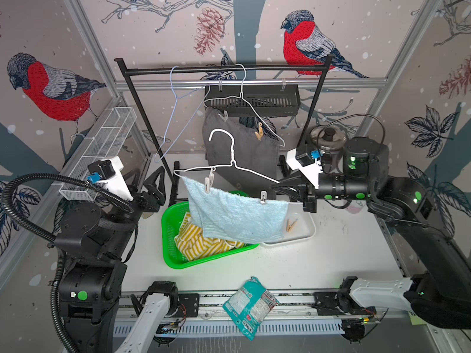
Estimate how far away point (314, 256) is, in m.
0.858
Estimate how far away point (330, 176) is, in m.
0.448
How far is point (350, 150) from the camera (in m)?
0.387
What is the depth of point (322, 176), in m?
0.455
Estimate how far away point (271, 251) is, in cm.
87.5
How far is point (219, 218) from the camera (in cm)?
67.8
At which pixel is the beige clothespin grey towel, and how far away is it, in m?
(225, 117), 0.817 m
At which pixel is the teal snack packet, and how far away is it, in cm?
(252, 305), 71.7 cm
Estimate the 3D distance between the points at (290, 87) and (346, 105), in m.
0.343
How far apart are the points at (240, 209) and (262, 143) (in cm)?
27.0
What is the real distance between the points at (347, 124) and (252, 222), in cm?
84.4
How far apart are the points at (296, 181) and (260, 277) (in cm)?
51.8
